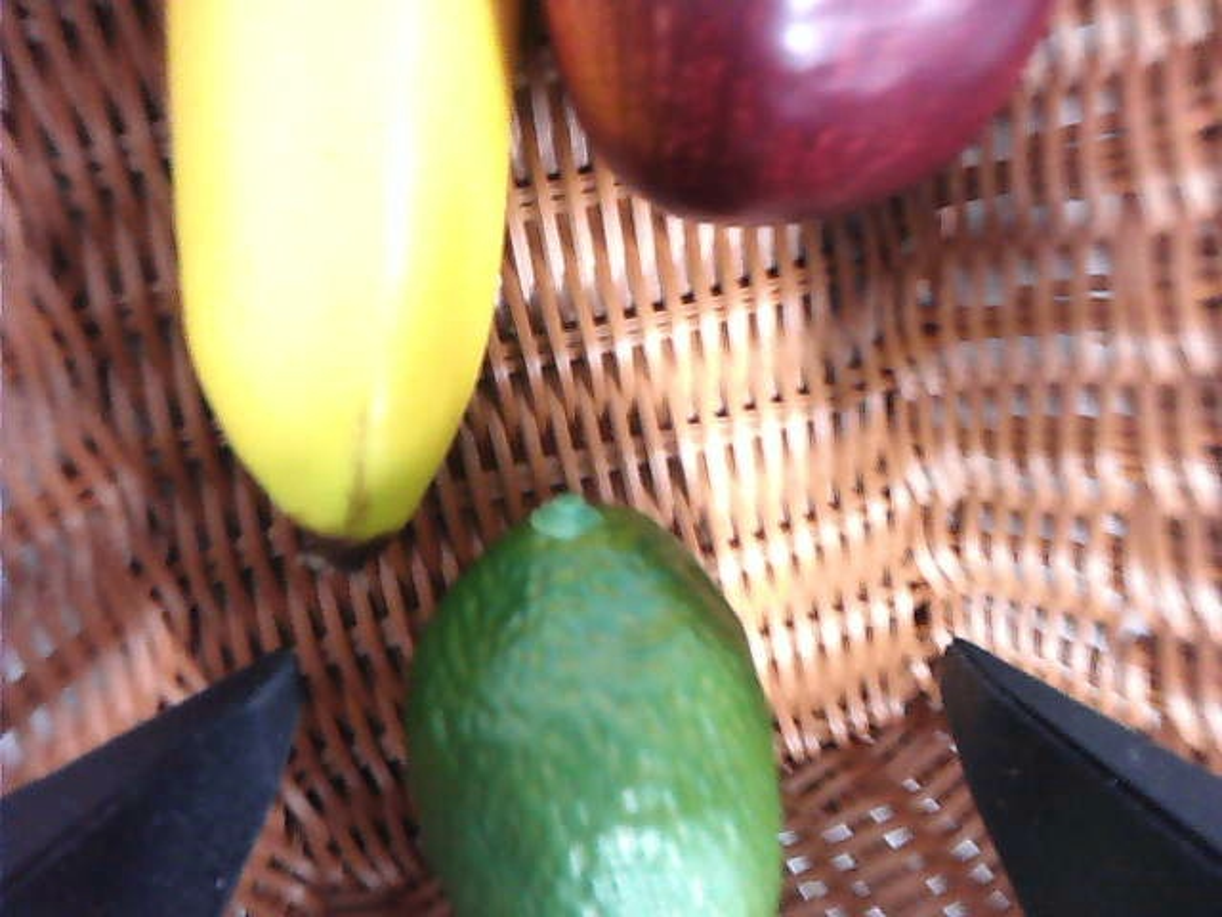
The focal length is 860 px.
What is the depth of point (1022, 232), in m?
0.13
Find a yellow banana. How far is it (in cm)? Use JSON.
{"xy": [338, 247], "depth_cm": 10.4}
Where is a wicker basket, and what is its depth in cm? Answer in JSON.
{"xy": [802, 497], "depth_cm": 16.5}
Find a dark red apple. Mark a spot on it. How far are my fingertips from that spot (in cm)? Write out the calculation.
Where the fingertips would meet: at (632, 667), depth ≈ 12.3 cm
Dark red apple: at (795, 86), depth ≈ 9.5 cm
Forward = object depth - fingertip depth = 9.5 - 12.3 = -2.8 cm
Right of the fingertips ≈ 1.8 cm
Down from the fingertips ≈ -7.0 cm
Total distance = √(forward² + right² + down²) = √((-2.8)² + 1.8² + (-7.0)²) = 7.8 cm
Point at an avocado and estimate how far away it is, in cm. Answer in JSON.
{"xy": [594, 723], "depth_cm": 10.9}
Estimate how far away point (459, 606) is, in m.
0.12
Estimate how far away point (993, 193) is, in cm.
13.3
